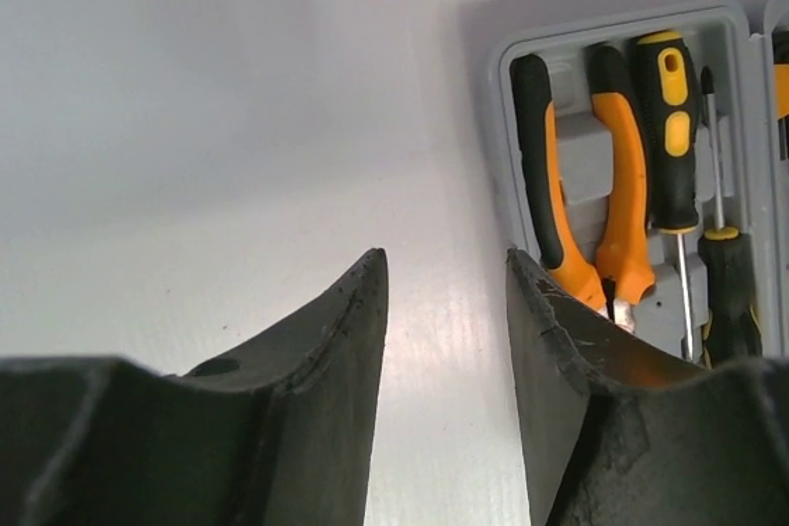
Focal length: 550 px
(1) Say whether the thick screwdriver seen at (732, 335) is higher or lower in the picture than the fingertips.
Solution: Lower.
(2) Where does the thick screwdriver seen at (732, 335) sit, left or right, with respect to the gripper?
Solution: Right.
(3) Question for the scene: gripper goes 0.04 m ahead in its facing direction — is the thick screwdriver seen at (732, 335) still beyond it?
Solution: No.
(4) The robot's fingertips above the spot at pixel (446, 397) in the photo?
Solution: Yes.
